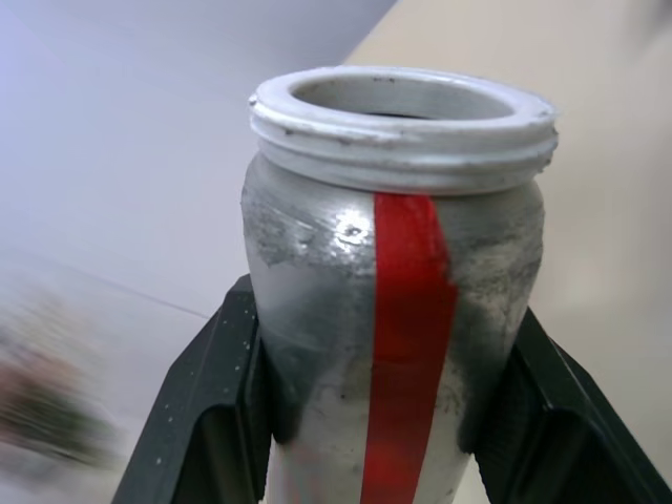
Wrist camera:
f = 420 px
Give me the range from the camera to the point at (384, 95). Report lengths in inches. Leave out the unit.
2.8

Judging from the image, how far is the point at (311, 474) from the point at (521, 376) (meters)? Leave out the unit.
0.039

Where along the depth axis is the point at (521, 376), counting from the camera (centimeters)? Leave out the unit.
6.1

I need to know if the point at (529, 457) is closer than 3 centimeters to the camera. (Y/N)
N.

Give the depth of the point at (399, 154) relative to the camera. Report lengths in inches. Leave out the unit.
2.0

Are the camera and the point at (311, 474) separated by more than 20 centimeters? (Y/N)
N.

